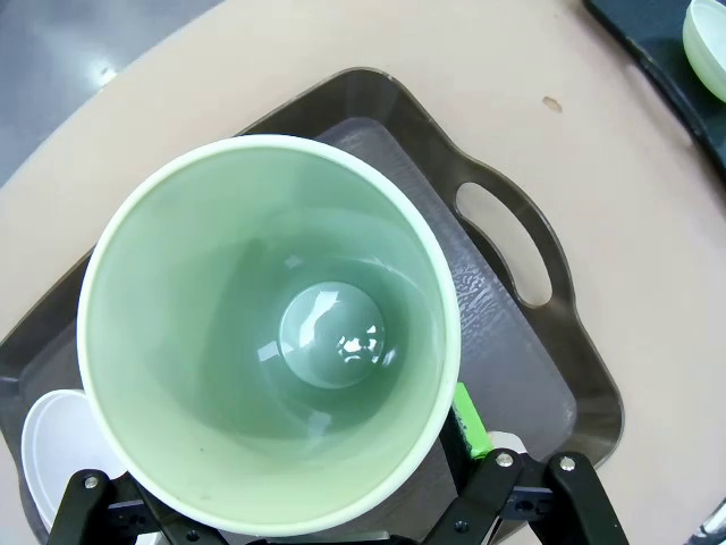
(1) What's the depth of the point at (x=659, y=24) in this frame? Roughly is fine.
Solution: 26 centimeters.
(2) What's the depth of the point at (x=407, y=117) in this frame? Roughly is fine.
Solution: 24 centimeters.
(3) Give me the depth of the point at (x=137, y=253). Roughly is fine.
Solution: 9 centimeters.
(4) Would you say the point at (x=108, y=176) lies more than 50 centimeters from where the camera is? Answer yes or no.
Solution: No.
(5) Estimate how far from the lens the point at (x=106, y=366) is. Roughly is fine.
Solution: 8 centimeters.
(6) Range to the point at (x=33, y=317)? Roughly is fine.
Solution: 24 centimeters.
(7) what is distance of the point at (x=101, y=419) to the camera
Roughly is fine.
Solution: 7 centimeters.
